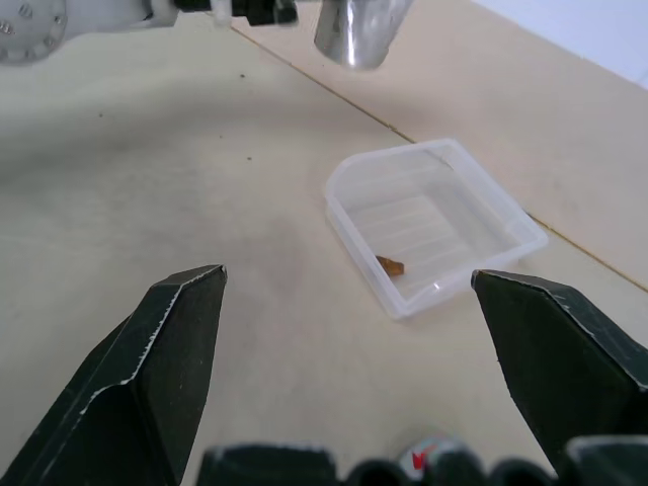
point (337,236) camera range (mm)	265
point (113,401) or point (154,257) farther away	point (154,257)
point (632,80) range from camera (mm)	556
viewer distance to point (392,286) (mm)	229
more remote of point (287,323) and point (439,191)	point (439,191)
